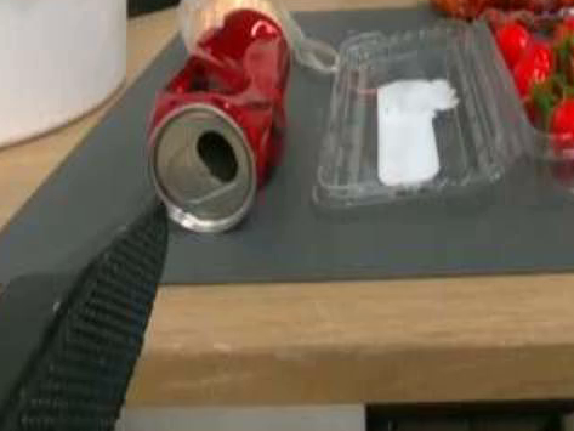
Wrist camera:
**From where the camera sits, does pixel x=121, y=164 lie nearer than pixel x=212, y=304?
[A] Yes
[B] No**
[B]

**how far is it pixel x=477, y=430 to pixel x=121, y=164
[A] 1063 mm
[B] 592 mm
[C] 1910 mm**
[A]

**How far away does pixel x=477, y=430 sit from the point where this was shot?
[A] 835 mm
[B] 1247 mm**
[B]

